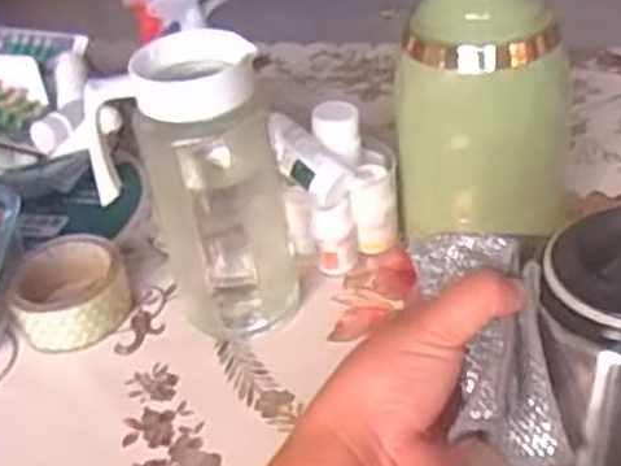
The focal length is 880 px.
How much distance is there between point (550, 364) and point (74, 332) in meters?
0.380

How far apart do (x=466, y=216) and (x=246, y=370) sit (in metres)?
0.208

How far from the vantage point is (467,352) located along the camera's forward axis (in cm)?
37.2

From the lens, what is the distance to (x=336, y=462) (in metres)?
0.341

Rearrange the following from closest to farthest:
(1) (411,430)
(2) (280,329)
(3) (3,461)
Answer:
(1) (411,430), (3) (3,461), (2) (280,329)

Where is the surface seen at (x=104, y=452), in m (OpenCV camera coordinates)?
(-0.131, 0.139, 0.563)

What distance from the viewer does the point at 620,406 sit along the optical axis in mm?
384

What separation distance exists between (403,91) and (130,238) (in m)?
0.262

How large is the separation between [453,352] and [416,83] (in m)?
0.302

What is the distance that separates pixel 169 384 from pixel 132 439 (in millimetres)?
50

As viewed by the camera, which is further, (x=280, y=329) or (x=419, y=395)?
(x=280, y=329)

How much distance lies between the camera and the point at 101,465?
0.556 meters

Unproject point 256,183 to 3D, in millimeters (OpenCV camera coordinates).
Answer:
(-37, -33, 598)

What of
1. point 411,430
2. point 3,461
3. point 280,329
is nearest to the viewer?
point 411,430

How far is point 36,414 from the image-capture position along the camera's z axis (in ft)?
1.961

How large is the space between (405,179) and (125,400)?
261 millimetres

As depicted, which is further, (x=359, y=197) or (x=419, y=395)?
(x=359, y=197)

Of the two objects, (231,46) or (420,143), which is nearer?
(231,46)

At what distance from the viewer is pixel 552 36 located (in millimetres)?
596

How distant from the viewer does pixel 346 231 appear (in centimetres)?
66.3

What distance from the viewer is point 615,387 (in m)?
0.380

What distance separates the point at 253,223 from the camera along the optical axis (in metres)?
0.612

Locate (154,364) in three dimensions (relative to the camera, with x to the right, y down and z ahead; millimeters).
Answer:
(-109, 93, 625)
